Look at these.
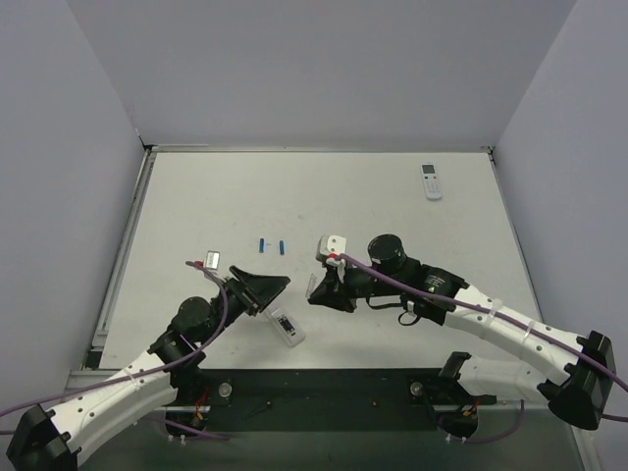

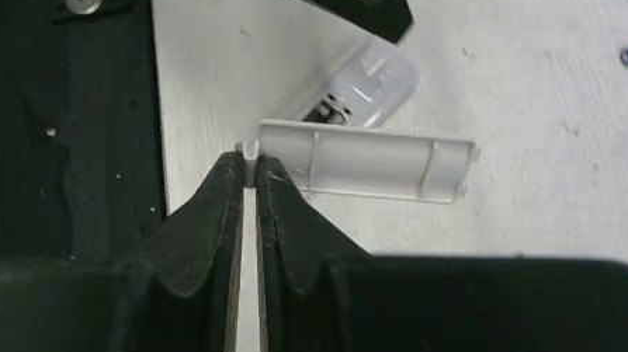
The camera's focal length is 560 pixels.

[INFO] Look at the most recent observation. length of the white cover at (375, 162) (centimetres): 5
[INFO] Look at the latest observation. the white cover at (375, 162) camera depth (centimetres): 14
